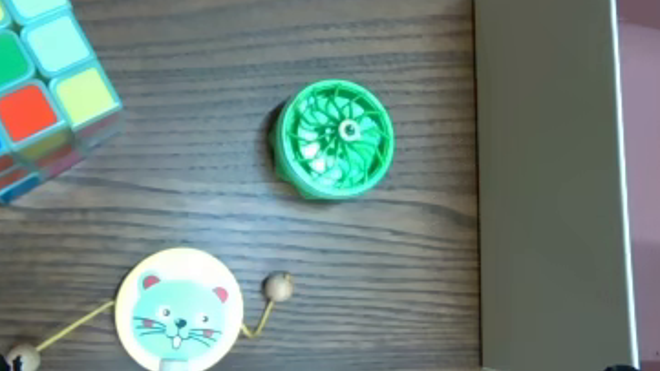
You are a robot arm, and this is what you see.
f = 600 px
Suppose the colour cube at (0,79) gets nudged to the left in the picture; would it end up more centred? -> No
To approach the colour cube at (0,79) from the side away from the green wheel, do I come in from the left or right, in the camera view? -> Left
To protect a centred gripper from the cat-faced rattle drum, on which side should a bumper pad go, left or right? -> Left
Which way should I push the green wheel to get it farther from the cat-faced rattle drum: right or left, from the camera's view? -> Right
